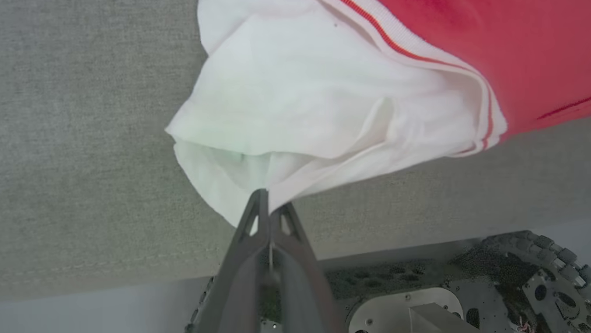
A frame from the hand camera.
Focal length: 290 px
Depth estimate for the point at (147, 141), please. 14.2 cm
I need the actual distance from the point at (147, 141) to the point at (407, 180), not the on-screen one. 15.9 cm
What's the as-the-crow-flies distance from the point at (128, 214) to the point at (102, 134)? 4.5 cm
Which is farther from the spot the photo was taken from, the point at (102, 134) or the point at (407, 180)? the point at (407, 180)
